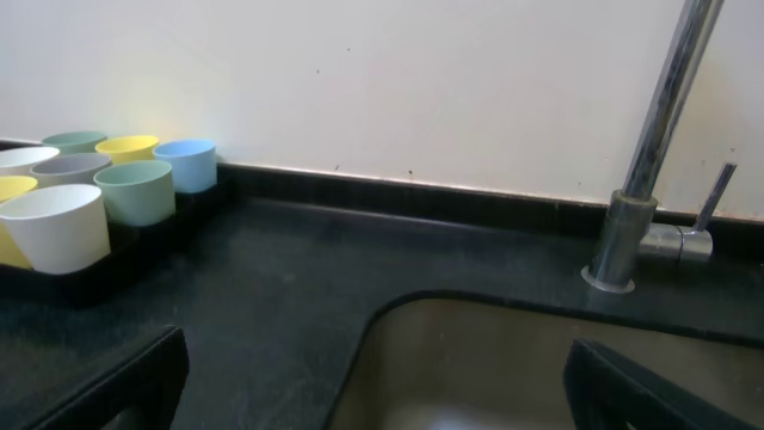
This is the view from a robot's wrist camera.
Input: Robot, how far forward along the gripper's pointing direction is the faucet from your fingertips? Use a full sentence.
Output: The forward distance from the fingertips along the gripper's axis to the faucet is 23.7cm.
Input: Quick sanity check: is the white cup at pixel column 54, row 219 closer than 20cm to the end effector tips? Write 1 for yes and 0 for no.
Output: 0
Input: Need the left-right offset of the faucet wrt the fingertips. Use a full sentence.
Output: Seen from the wrist camera, the faucet is offset from the fingertips by 22.3cm to the right.
